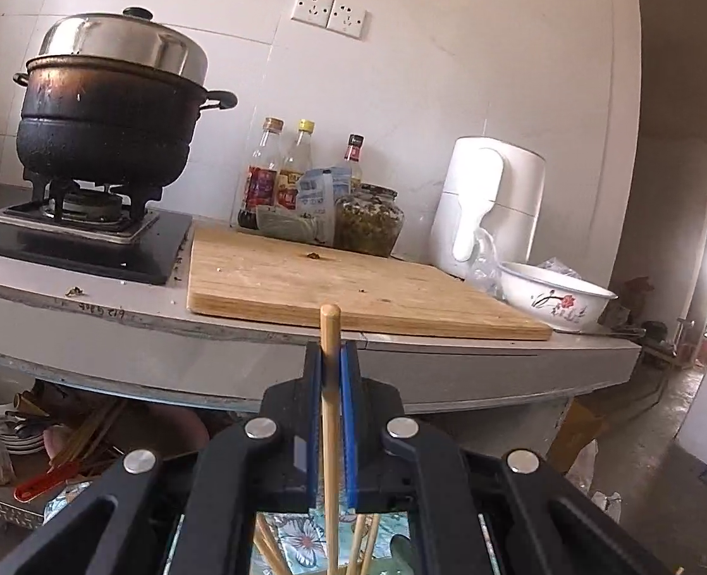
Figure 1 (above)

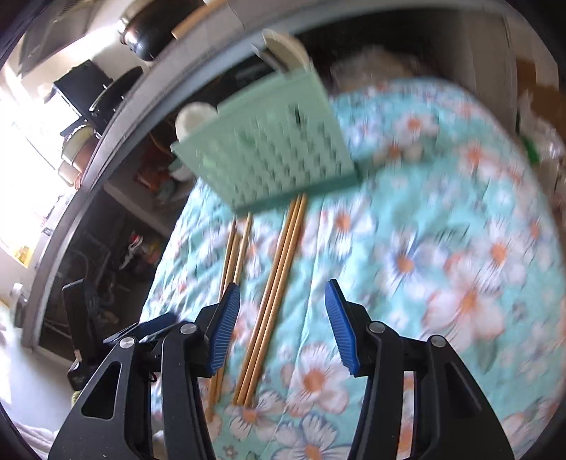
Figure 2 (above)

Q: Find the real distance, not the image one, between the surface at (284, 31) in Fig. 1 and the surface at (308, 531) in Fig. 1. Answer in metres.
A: 0.937 m.
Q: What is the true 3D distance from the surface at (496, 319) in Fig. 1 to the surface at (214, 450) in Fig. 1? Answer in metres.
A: 0.434 m.
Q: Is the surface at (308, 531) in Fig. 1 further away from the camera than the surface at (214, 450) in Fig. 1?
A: Yep.
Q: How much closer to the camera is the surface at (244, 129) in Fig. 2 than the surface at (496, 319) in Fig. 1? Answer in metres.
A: 0.256 m.
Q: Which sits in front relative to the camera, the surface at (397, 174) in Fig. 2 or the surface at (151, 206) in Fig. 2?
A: The surface at (397, 174) in Fig. 2.
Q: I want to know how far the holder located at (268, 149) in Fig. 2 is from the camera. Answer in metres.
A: 0.216 m.
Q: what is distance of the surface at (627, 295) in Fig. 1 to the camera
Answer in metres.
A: 3.755 m.
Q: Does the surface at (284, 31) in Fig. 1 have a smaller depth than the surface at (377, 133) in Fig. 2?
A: Nope.
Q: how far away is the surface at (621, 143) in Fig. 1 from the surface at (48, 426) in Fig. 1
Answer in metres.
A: 1.871 m.
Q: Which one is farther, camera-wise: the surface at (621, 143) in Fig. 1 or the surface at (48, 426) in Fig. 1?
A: The surface at (621, 143) in Fig. 1.
